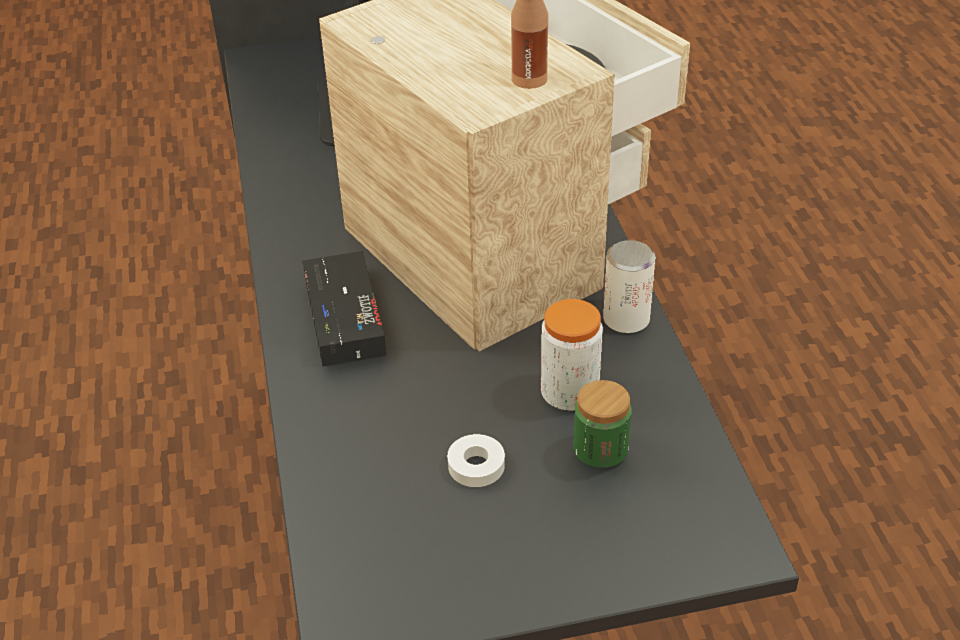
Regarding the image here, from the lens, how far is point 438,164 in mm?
1590

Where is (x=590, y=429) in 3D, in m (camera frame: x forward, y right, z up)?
(1.517, 0.136, -0.134)

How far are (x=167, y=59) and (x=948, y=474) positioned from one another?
9.161ft

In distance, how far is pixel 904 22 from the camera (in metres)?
4.198

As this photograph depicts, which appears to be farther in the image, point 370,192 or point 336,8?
point 336,8

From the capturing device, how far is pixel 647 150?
174.7 centimetres

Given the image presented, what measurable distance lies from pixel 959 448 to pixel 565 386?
1.513 m

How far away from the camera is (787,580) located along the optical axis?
4.697ft

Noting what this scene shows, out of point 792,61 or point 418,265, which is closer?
point 418,265

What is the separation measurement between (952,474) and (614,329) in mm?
1313

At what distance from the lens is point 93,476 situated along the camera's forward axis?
275.9 centimetres

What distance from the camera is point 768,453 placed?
2760 mm

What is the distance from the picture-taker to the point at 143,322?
123.74 inches

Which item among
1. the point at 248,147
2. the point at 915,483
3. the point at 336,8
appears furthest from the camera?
the point at 915,483

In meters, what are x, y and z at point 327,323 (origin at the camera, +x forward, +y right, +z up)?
(1.724, -0.213, -0.005)

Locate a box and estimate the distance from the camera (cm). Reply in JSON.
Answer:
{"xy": [344, 308], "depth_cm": 174.7}

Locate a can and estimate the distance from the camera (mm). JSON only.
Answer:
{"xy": [628, 286], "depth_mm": 1688}

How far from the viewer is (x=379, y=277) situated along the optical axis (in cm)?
185.7

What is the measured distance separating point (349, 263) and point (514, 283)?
0.896ft
